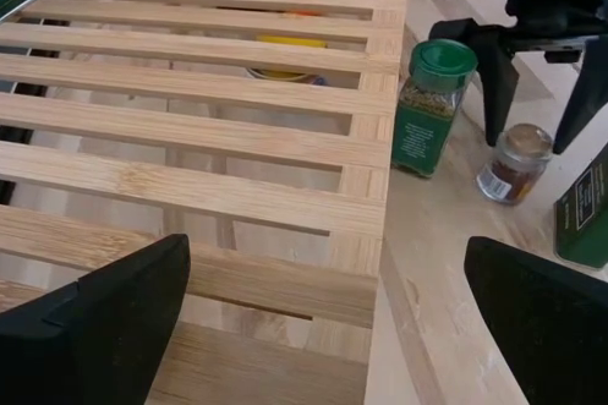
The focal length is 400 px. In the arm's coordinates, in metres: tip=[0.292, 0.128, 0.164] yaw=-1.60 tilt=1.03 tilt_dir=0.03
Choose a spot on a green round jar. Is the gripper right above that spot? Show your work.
Green round jar: pixel (426, 105)
Going straight down, the gripper lands at: (319, 264)
Offset right in the picture ≈ 0.084 m
Offset up in the picture ≈ 0.175 m
Picture right, in the arm's axes = (cos(yaw), sin(yaw)) = (cos(-1.60), sin(-1.60)) = (-0.029, -1.000)
Picture up, in the arm's axes = (-sin(yaw), cos(yaw)) = (1.000, -0.029)
Move = offset right * picture right + offset up * picture up = 0.084 * (-0.029, -1.000) + 0.175 * (1.000, -0.029) = (0.173, -0.089) m
New position = tip + move = (0.292, 0.128) + (0.173, -0.089) = (0.465, 0.039) m
Distance to move = sqrt(0.173^2 + (-0.089)^2) = 0.195 m
Lined up (within 0.02 m)? 0.195 >= 0.02, so no
